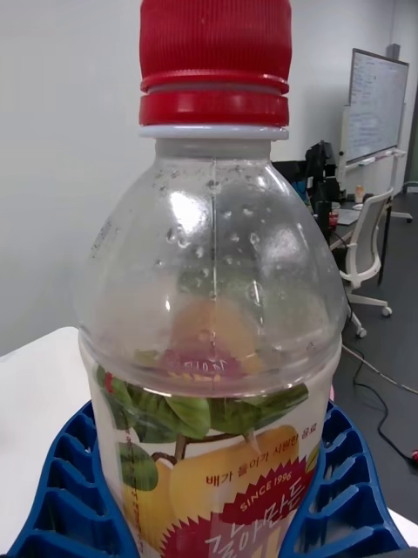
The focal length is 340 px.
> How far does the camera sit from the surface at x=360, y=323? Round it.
about 242 centimeters
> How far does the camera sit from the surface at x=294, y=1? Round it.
about 251 centimeters
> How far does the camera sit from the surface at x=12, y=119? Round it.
about 128 centimeters
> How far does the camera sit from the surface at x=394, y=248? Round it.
about 364 centimeters
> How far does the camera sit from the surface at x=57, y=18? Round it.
about 133 centimeters
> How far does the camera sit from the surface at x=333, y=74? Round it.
about 320 centimeters
